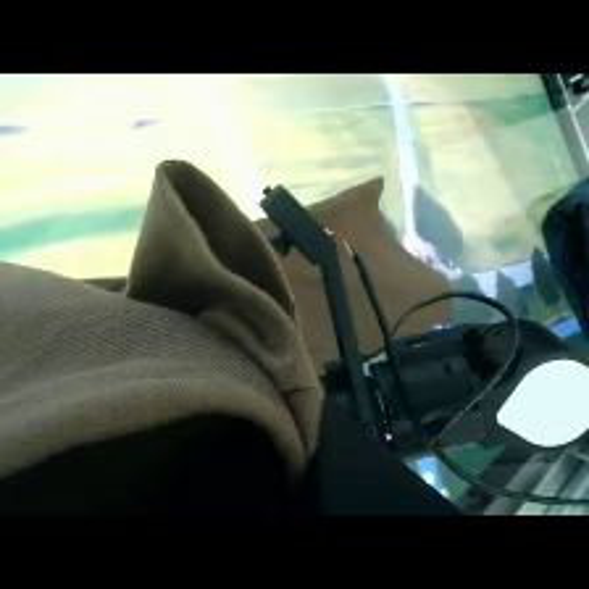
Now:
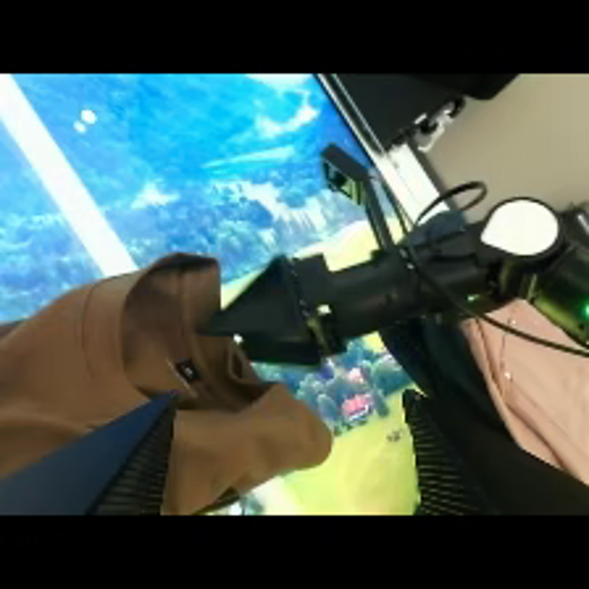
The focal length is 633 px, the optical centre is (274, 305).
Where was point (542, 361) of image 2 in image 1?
out of view
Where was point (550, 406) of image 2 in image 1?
out of view
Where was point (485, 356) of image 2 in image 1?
out of view
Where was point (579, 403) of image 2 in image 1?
out of view
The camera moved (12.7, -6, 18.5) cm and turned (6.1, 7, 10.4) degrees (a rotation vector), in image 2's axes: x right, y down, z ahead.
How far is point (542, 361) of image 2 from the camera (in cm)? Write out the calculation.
Match in image 1: out of view, so can't triangulate
Estimated depth ≈ 69.3 cm
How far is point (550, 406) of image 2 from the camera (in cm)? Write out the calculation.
Match in image 1: out of view, so can't triangulate
Estimated depth ≈ 66.2 cm
